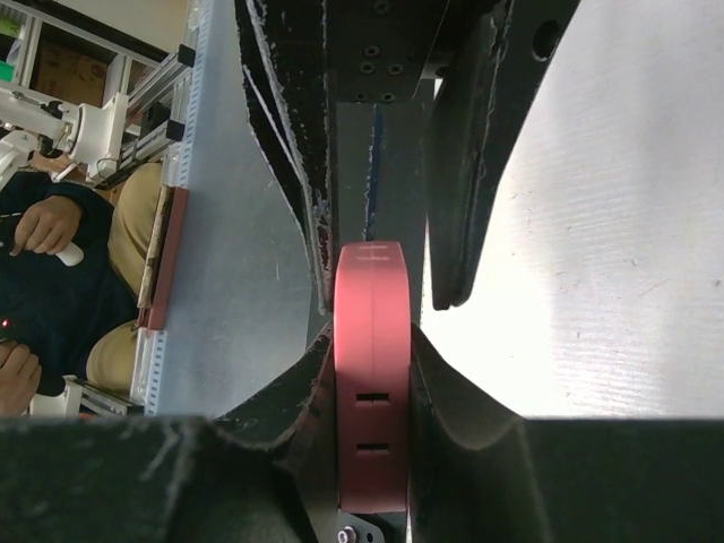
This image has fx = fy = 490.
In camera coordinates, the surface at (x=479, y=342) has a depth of 0.29m.
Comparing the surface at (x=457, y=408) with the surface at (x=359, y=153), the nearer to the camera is the surface at (x=457, y=408).
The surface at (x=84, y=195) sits 0.97m from the camera.
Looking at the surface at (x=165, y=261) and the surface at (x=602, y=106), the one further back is the surface at (x=165, y=261).
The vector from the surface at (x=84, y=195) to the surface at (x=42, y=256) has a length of 0.14m.
